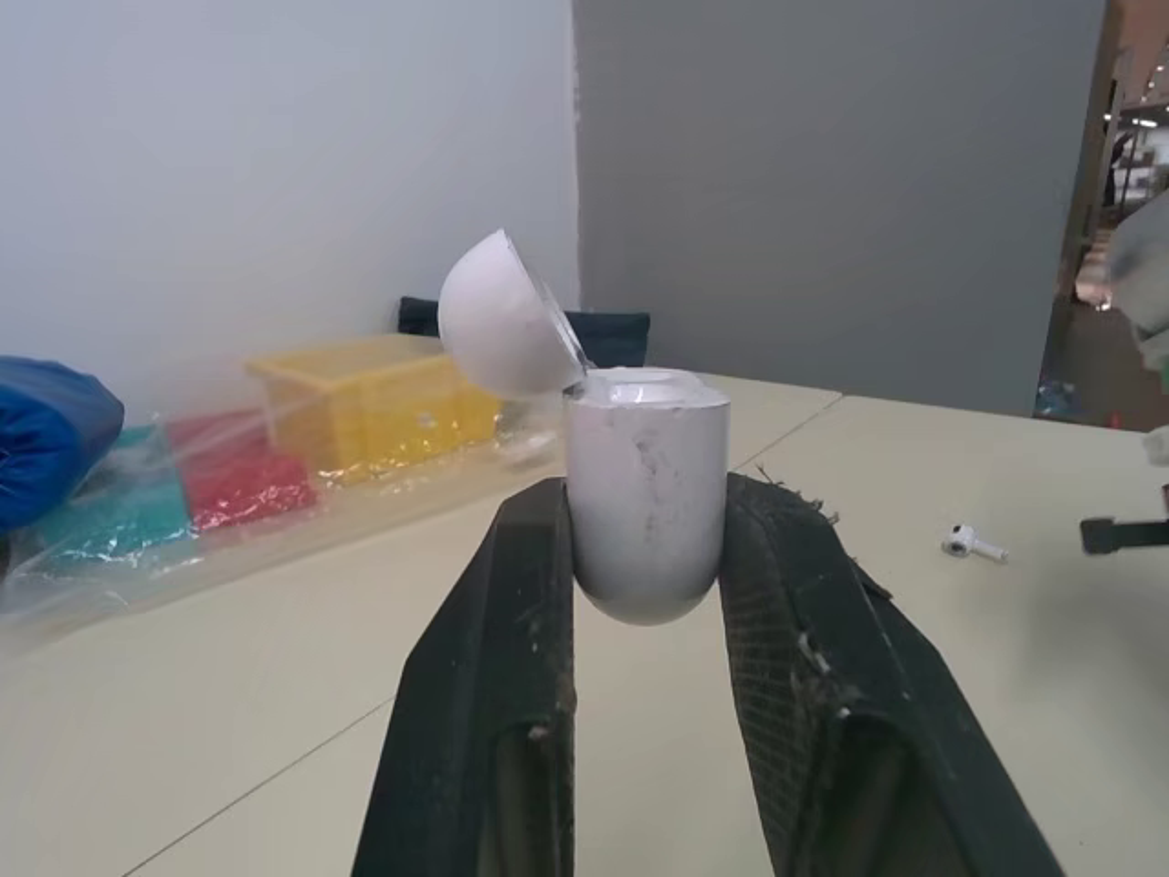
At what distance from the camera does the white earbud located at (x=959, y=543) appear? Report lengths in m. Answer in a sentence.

In camera coordinates, the white earbud located at (x=959, y=543) has a depth of 0.376 m.

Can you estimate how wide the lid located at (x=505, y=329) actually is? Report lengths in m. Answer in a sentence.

The physical width of the lid located at (x=505, y=329) comes out to 0.015 m.

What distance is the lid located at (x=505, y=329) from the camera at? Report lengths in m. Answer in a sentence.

The lid located at (x=505, y=329) is at a depth of 0.090 m.

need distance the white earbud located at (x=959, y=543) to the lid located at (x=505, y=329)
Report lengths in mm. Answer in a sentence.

As the crow flies, the white earbud located at (x=959, y=543) to the lid located at (x=505, y=329) is 360 mm.

